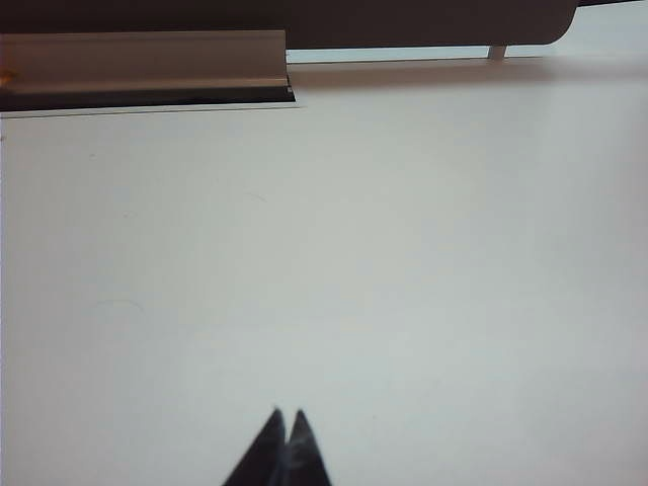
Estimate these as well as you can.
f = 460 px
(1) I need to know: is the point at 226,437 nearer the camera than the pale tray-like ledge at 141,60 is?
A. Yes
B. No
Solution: A
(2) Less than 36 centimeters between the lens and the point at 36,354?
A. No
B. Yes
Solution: B
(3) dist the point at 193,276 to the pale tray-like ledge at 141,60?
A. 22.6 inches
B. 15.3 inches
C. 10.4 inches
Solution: B
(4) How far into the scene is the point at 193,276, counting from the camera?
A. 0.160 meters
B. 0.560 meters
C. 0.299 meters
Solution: C
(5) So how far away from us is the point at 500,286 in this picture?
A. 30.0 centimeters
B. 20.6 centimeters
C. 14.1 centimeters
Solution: A
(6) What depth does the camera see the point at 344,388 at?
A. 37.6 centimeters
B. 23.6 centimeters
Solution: B
